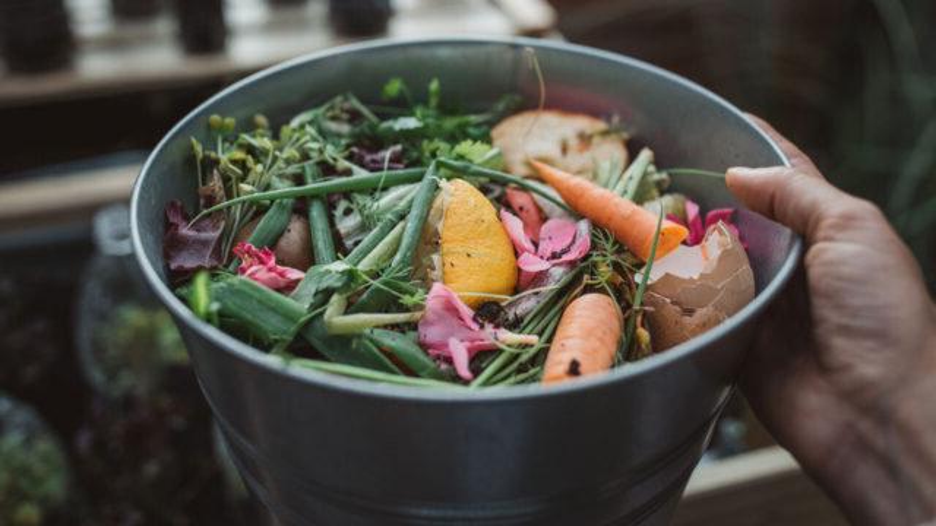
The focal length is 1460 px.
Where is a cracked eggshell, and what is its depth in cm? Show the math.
Position in the image: (698, 288)
Edges: (651, 333), (740, 244)
Apparent size = sqrt((740 - 651)**2 + (333 - 244)**2) = 126 px
Actual size ~ 4.3 cm
Depth = focal length * actual size / apparent size = 1460 * 4.3 / 126 = 49.8 cm
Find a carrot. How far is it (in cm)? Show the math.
Position in the image: (613, 212)
Edges: (530, 162), (674, 247)
Apparent size = sqrt((674 - 530)**2 + (247 - 162)**2) = 167 px
Actual size ~ 5.9 cm
Depth = focal length * actual size / apparent size = 1460 * 5.9 / 167 = 51.6 cm
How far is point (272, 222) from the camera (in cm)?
50.7
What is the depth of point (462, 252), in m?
0.493
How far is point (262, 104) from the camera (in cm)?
54.8
